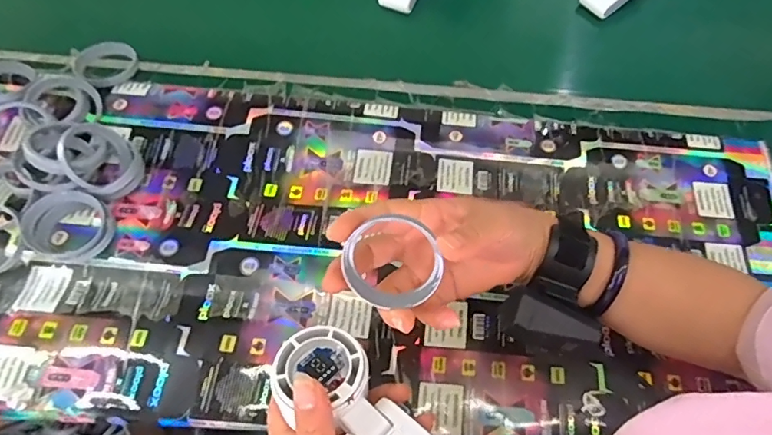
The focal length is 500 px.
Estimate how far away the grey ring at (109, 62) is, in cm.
52.0
